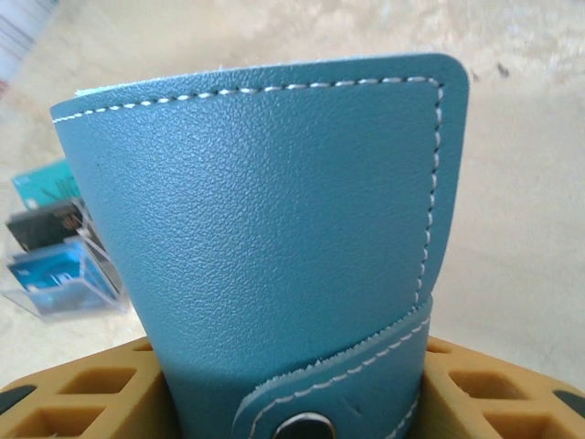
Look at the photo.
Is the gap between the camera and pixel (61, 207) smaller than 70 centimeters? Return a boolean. true
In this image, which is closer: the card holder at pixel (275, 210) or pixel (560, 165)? the card holder at pixel (275, 210)
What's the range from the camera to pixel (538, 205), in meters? 0.201 meters
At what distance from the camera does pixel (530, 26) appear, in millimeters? 246 millimeters
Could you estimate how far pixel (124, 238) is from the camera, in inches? 2.2 inches
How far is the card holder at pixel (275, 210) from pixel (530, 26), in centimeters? 28.8 centimeters
